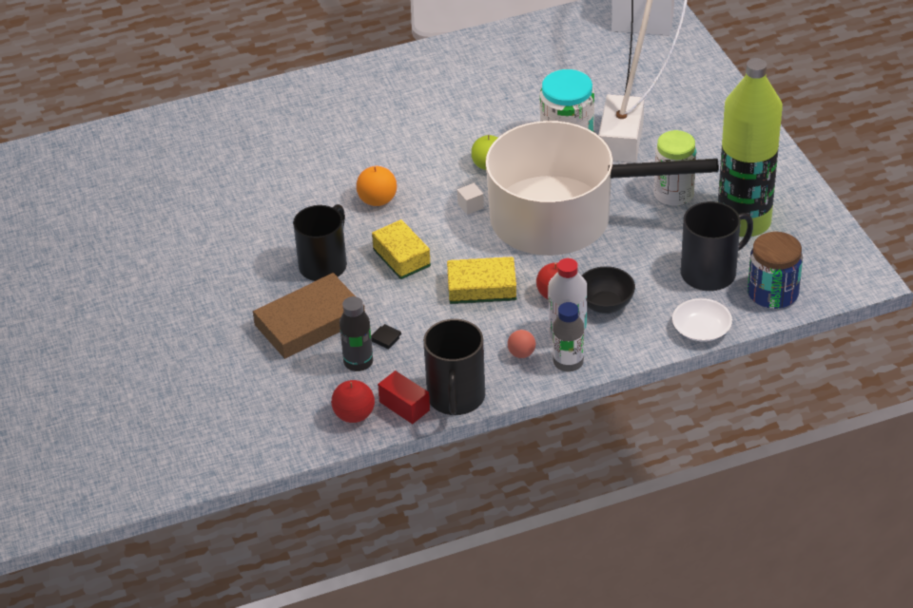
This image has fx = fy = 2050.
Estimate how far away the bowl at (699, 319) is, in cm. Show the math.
Real size ≈ 8.9 cm
Endpoints: (672, 319), (731, 319)
Apparent size = 731 − 672 = 59 px
Depth = focal length × real size / apparent size = 2050 × 8.9 / 59 = 309.2 cm
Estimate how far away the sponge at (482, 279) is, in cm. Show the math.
Real size ≈ 10.3 cm
Endpoints: (448, 282), (514, 278)
Apparent size = √((514 − 448)² + (282 − 278)²) = 66 px
Depth = focal length × real size / apparent size = 2050 × 10.3 / 66 = 319.9 cm
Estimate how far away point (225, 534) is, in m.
4.066
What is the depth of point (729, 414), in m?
4.250
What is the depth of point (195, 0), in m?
5.389
